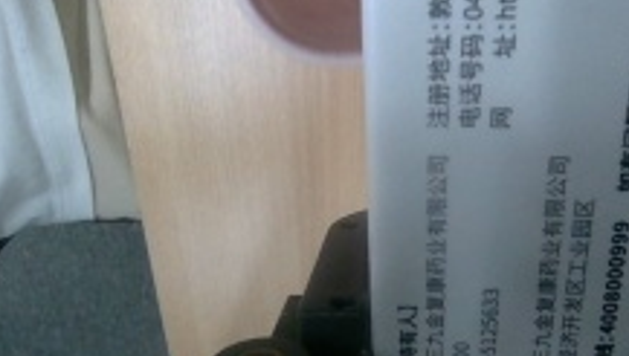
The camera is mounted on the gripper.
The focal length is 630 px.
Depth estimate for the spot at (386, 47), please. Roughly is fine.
62 mm
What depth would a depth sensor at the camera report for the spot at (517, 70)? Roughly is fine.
61 mm
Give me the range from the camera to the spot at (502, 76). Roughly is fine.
61 mm
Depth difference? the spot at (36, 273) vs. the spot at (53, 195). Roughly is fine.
724 mm
